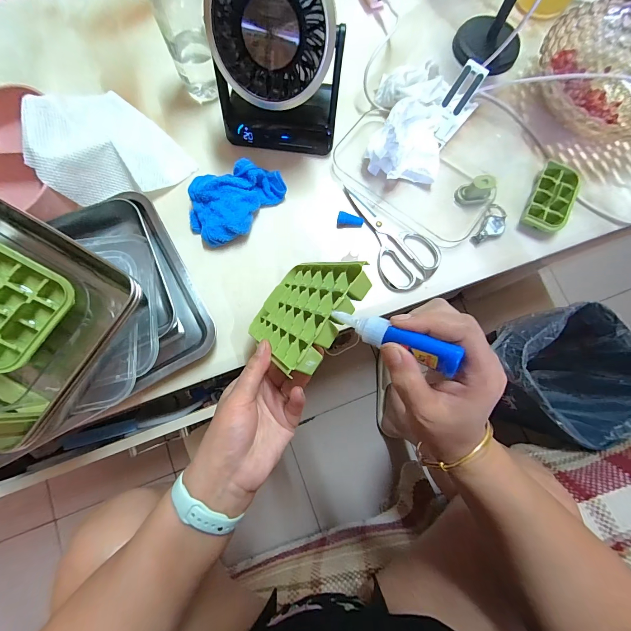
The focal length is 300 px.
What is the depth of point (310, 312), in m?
0.300
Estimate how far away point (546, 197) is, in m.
0.443
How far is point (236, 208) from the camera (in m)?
0.413
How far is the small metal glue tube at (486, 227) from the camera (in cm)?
45.3
